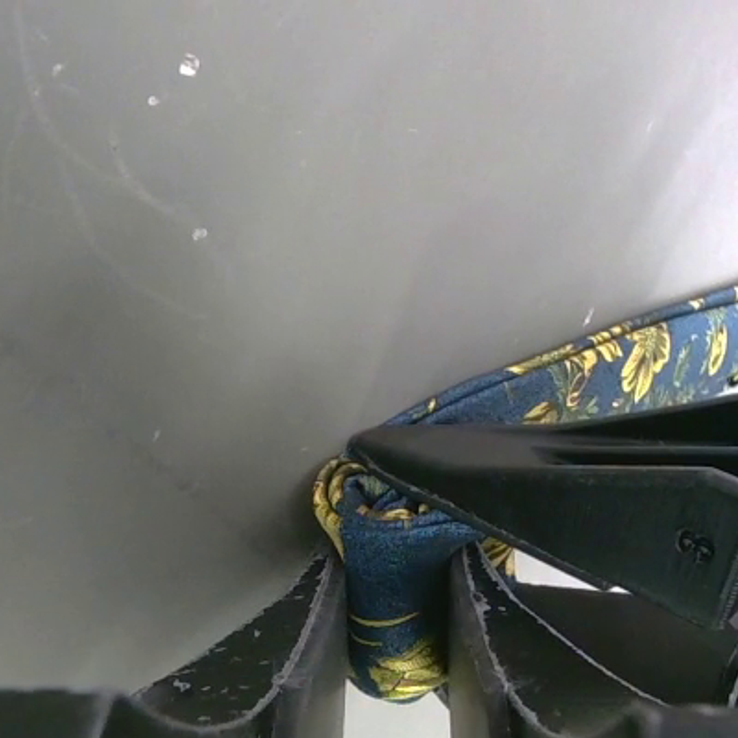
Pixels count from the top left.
the blue floral fabric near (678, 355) approach depth from fingertips	115 millimetres.
the blue floral fabric left-right relation to gripper	Right.
